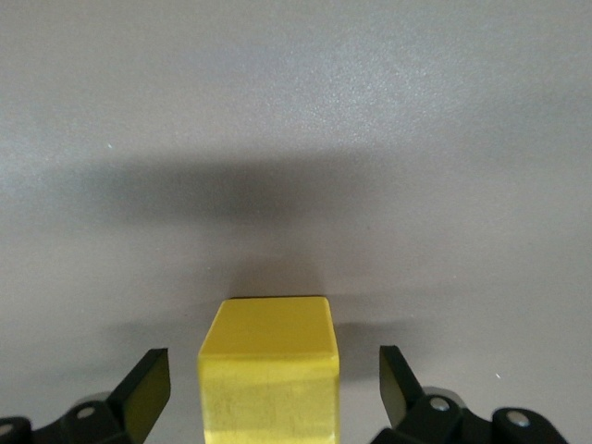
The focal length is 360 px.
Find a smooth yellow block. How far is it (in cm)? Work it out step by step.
Pixel: (268, 360)
Endpoints: (198, 370), (338, 370)
Apparent span = 338 - 198 = 140 px
True span: about 4.8 cm
Depth = focal length * true span / apparent span = 360 * 4.8 / 140 = 12.3 cm
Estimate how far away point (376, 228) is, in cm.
15.9
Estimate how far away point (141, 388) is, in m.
0.124
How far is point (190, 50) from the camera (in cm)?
14.3
